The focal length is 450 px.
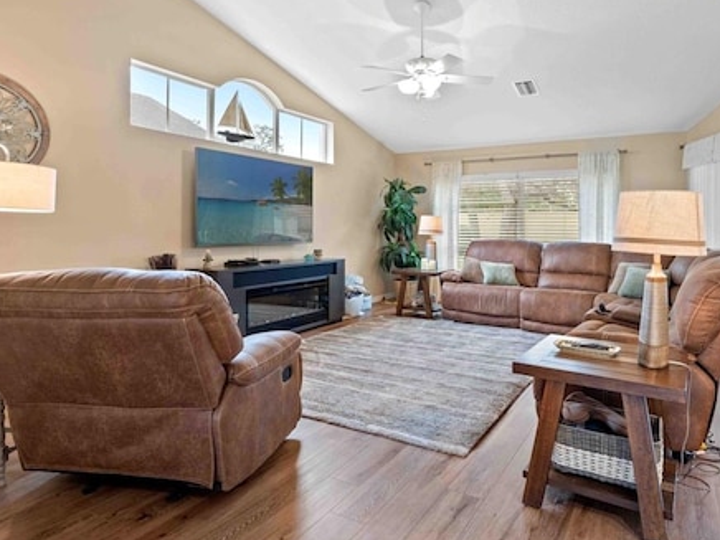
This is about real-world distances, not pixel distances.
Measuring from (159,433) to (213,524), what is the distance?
426 mm

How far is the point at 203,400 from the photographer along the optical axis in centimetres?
193

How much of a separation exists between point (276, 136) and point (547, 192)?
3869mm

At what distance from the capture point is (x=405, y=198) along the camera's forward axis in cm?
687

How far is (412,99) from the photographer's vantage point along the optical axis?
566 centimetres

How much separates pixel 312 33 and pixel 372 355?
10.7 feet

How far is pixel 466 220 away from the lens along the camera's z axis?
23.2 feet

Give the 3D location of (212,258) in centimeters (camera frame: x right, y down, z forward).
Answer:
(-144, -13, 482)

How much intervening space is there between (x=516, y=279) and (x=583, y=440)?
12.8 ft

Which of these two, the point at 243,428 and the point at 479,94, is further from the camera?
the point at 479,94

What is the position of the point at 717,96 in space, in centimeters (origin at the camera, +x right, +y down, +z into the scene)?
(392, -190, 438)

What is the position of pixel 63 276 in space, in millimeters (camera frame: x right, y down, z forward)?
(-1084, 18, 1873)

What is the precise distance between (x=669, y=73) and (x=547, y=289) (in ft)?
8.50

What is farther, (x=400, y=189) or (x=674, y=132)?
(x=400, y=189)

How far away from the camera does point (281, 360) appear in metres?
2.28

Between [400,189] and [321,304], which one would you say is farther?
[400,189]

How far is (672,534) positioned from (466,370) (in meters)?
2.01

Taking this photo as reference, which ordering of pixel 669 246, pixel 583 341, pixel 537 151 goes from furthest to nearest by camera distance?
1. pixel 537 151
2. pixel 583 341
3. pixel 669 246

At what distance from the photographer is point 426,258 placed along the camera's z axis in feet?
21.3

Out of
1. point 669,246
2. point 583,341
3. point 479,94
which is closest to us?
point 669,246

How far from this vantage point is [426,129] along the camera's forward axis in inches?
256

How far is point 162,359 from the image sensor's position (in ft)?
6.04

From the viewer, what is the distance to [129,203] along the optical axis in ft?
13.8
